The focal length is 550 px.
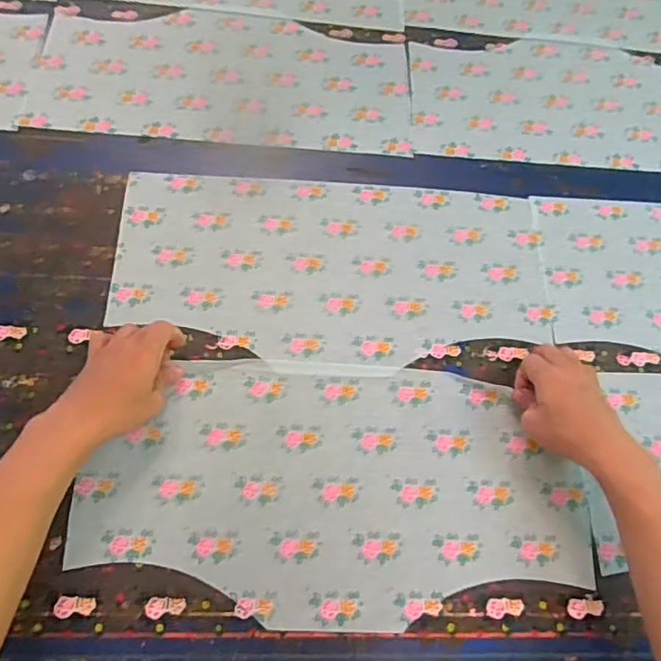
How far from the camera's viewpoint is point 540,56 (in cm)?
80.4

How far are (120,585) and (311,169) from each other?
50.4cm

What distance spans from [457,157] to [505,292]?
20.4 centimetres

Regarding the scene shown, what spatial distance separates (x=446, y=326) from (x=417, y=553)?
240 millimetres

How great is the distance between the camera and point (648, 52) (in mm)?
826

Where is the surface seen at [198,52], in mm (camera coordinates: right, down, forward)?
(-181, -382, 767)

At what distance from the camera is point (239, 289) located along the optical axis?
0.61 m

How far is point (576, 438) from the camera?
0.48m

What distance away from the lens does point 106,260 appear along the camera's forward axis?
620 millimetres

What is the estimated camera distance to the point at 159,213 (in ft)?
2.13

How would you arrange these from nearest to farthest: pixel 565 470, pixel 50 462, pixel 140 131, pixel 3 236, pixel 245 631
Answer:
1. pixel 50 462
2. pixel 245 631
3. pixel 565 470
4. pixel 3 236
5. pixel 140 131

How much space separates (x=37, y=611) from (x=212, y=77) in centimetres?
65.3

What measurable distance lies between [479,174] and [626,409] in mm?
337

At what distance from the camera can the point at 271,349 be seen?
58.4 centimetres

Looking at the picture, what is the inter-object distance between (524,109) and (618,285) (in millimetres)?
285

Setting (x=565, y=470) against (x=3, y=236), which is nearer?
(x=565, y=470)

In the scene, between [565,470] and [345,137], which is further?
[345,137]

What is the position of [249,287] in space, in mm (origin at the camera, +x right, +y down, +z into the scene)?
(-90, -47, 611)

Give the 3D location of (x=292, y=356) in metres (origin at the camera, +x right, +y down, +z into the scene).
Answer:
(-0.040, 0.028, 0.583)

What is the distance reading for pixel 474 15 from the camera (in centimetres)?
83.3

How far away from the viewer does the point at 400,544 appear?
512 millimetres

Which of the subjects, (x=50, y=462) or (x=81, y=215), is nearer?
(x=50, y=462)

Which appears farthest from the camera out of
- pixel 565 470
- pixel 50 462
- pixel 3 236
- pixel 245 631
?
pixel 3 236
